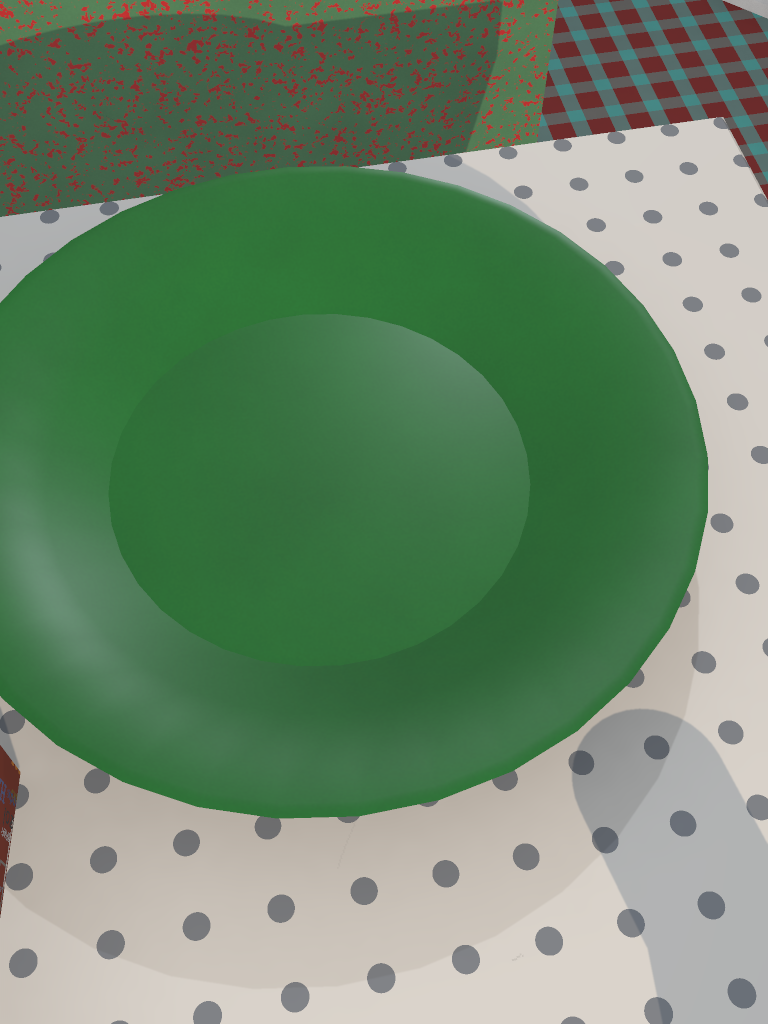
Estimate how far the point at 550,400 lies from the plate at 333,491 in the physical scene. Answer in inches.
2.4 inches

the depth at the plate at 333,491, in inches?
11.3 inches

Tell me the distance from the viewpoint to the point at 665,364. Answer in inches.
11.4 inches

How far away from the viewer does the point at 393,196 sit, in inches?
12.7 inches

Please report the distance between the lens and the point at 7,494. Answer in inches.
10.8 inches

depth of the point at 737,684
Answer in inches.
10.5 inches

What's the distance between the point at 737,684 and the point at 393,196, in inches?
6.2 inches

